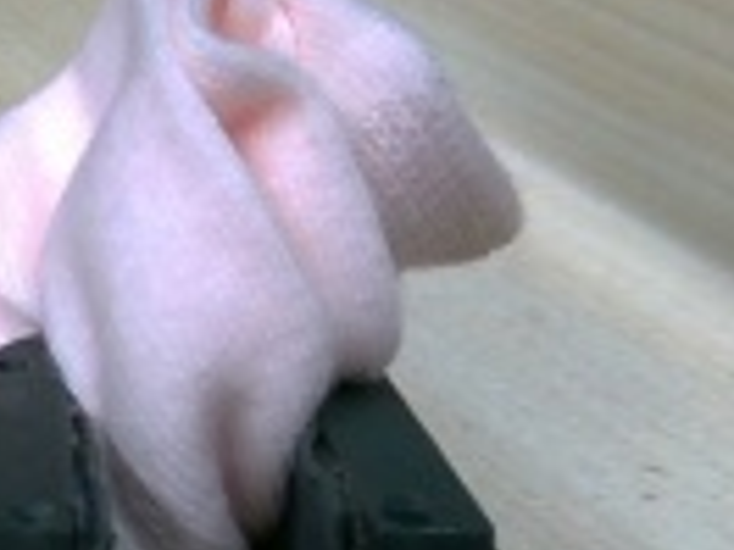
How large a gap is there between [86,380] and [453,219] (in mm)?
30

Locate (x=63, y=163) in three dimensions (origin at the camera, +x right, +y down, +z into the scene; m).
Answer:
(-0.023, -0.009, 0.093)

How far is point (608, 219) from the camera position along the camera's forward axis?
0.163m

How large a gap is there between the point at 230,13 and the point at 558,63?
0.095m

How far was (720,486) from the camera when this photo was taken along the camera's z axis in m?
0.144

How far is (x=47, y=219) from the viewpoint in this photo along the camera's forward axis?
0.092 meters

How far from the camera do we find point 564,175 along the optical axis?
6.56 inches

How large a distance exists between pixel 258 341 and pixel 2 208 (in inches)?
0.99

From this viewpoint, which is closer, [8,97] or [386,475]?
[386,475]

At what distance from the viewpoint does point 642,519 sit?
0.142 m

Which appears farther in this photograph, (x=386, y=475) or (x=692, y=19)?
(x=692, y=19)

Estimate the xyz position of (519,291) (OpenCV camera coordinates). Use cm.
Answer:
(1.8, 0.2, 15.8)

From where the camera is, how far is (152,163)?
83mm

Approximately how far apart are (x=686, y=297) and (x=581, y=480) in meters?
0.027

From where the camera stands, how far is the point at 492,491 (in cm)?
14.4

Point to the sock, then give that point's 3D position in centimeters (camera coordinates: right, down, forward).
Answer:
(225,225), at (-1.0, -0.3, 8.3)

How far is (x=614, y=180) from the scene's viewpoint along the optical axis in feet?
0.544
